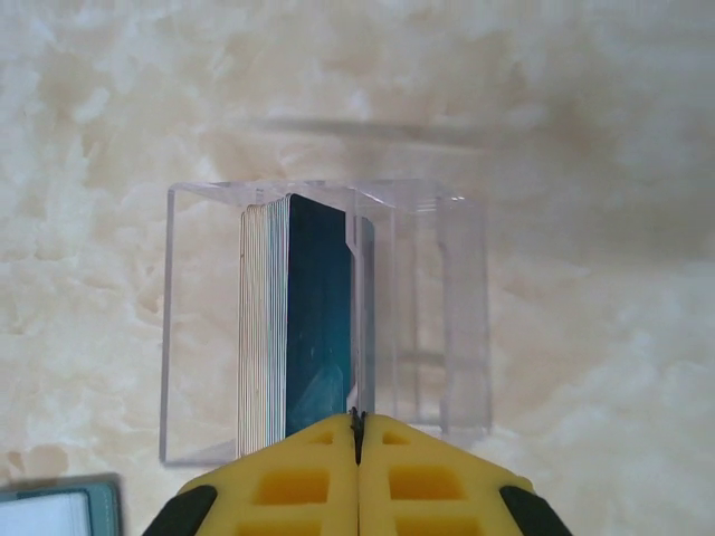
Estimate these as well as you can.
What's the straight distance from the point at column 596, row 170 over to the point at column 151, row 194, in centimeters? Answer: 22.2 cm.
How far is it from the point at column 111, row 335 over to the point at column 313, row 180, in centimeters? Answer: 13.7 cm.
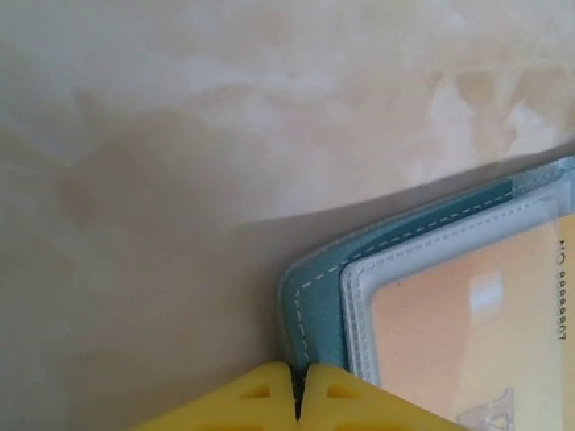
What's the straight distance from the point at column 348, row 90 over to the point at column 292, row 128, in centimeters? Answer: 1.3 cm.
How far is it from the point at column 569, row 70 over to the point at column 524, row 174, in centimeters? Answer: 2.7 cm.
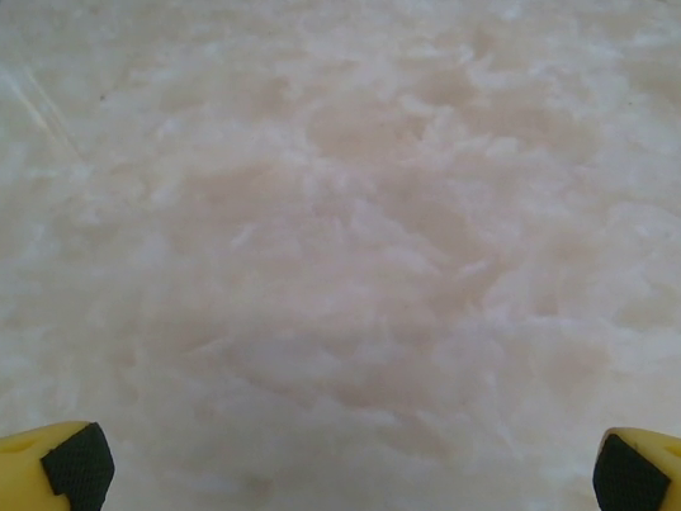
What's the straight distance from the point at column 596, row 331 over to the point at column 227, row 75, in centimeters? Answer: 27.7 cm.
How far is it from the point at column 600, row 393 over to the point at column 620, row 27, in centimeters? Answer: 26.8 cm.
